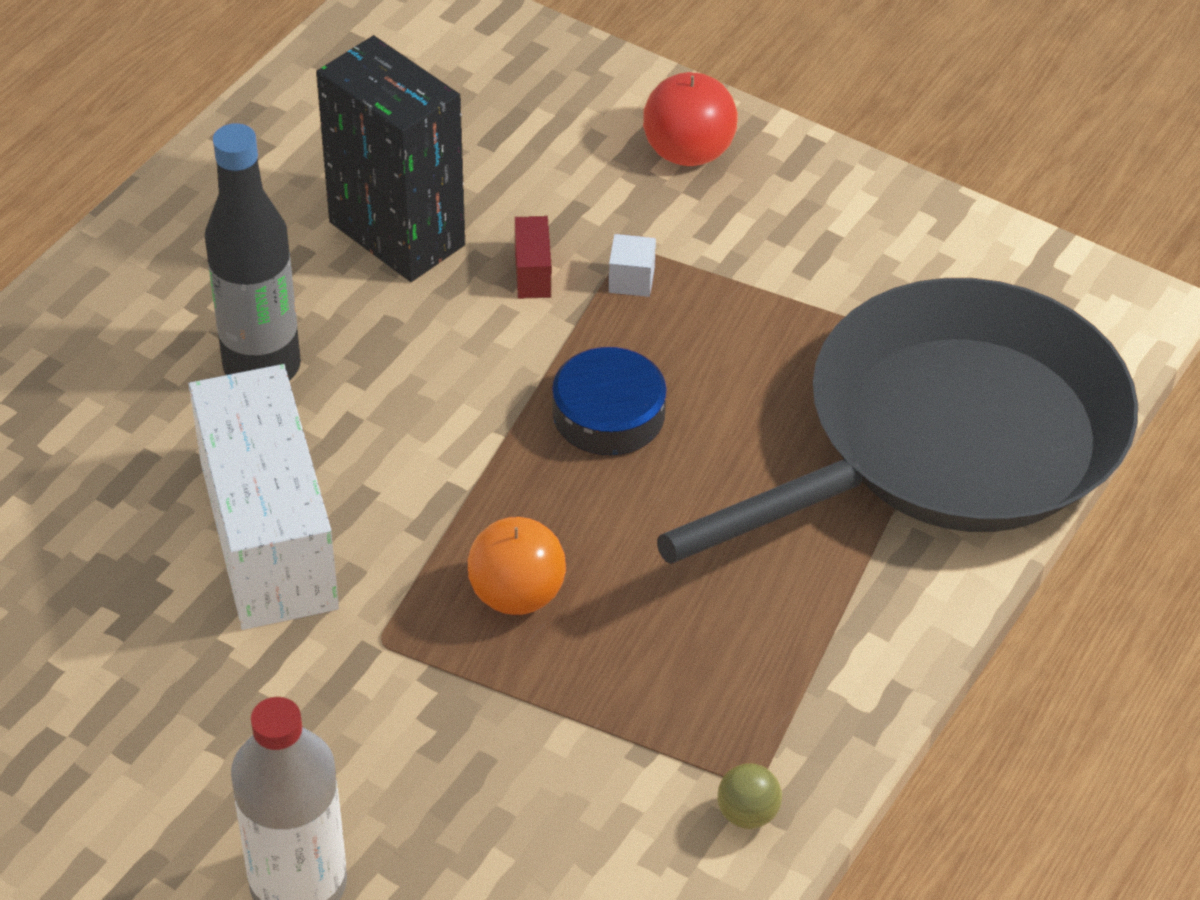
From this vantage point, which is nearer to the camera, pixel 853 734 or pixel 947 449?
pixel 853 734

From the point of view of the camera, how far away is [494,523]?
182.4cm

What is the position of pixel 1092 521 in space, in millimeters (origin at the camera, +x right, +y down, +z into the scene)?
(557, 81, 2943)

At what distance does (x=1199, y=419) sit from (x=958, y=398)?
115.4 centimetres

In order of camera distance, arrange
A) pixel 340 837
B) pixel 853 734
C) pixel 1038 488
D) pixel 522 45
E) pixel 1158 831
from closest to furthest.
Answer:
pixel 340 837
pixel 853 734
pixel 1038 488
pixel 522 45
pixel 1158 831

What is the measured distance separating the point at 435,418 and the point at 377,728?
0.932 feet

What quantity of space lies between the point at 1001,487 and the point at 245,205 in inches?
23.13

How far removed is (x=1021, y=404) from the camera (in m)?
1.97

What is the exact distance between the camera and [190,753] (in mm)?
1761

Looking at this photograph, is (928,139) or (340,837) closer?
(340,837)

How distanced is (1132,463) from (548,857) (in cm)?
146.4

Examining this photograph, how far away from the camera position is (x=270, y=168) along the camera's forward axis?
213.7cm

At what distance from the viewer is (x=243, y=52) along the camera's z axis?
11.302 feet

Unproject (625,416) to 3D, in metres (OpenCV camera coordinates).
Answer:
(0.019, -0.025, 1.916)

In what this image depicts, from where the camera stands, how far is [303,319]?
2026mm

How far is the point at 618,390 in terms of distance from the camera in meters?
1.93

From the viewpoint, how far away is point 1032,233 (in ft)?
6.89
